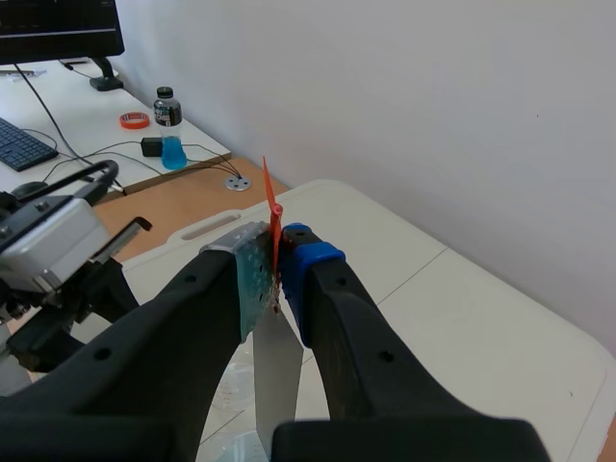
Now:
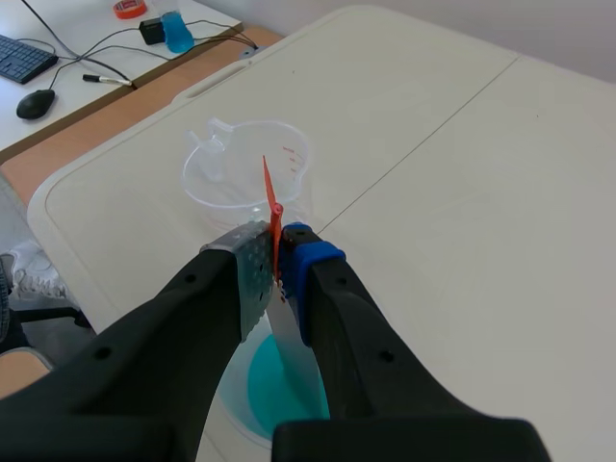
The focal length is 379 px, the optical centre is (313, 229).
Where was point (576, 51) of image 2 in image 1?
[490, 243]
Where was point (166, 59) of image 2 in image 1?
[158, 173]
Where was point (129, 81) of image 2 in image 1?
[121, 187]
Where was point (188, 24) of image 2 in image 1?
[184, 145]
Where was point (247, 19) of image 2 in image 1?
[236, 150]
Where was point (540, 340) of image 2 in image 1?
out of view
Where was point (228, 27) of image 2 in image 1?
[218, 155]
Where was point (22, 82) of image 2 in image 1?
[18, 170]
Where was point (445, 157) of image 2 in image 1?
hidden
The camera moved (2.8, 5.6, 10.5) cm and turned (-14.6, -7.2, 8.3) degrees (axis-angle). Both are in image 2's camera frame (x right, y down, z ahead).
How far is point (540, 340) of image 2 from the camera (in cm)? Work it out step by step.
Same point in image 1: out of view, so can't triangulate
Depth by eye ≈ 26.9 cm
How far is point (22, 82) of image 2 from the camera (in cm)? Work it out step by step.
Same point in image 1: (18, 170)
Lens distortion: small
Without the rotation = (18, 170) rotated by (14.6, 7.2, -8.3) degrees = (62, 115)
Parallax in x = 62 - 22 = 40 px
Pixels from centre = 62 - 313 = -251 px
Depth = (focal length · move right - pixels from centre · move ahead) / parallax = (379 · 2.8 - (-251) · 10.5) / 40 = (1061.2 - (-2635.5)) / 40 = 3696.7 / 40 = 92.4 cm
